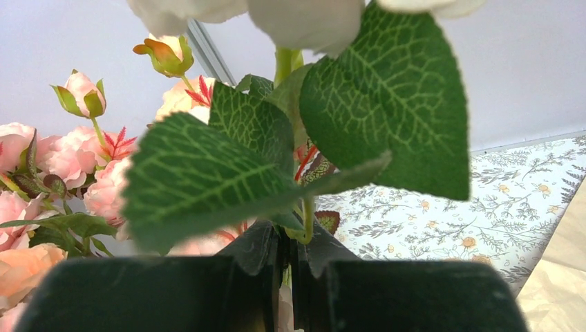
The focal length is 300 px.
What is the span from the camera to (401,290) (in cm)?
3.1

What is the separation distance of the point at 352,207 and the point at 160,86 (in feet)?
1.439

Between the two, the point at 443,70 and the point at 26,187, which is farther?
the point at 26,187

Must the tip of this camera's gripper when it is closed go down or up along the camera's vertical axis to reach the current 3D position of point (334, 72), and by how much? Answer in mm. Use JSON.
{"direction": "up", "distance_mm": 43}

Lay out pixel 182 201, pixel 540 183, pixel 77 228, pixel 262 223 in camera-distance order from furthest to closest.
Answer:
pixel 540 183, pixel 77 228, pixel 262 223, pixel 182 201

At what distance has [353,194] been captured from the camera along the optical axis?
0.672 m

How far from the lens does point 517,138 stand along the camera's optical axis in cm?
59.3

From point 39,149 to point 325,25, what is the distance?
245mm

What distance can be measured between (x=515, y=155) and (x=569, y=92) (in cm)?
13.4

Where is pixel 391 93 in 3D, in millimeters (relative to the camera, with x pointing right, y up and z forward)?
(22, 17, 67)

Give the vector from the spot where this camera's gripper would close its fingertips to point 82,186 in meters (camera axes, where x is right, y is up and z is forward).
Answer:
(-0.157, 0.006, 0.072)

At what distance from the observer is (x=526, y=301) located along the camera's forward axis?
0.388 m

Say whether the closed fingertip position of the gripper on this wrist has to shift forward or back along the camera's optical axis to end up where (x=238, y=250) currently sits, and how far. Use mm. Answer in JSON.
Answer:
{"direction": "back", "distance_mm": 68}

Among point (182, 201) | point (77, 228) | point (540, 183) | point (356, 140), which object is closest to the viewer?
point (182, 201)

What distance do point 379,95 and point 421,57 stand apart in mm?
11

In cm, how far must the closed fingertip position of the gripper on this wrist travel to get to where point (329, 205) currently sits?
53.9

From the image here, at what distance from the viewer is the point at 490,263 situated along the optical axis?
18.31 inches

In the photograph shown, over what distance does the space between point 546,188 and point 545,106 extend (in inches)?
5.99

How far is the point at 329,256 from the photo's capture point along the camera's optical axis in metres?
0.077

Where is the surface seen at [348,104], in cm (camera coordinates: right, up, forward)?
(1.4, 1.6, 7.4)

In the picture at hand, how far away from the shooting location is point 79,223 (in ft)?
0.620

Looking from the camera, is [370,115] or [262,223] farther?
[262,223]

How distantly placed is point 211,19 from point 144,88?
38.5cm

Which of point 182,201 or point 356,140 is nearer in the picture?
point 182,201

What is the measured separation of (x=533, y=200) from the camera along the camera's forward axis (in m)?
0.505

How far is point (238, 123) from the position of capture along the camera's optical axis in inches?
3.40

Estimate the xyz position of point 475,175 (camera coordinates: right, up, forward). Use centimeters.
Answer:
(35.8, -1.2, 58.4)
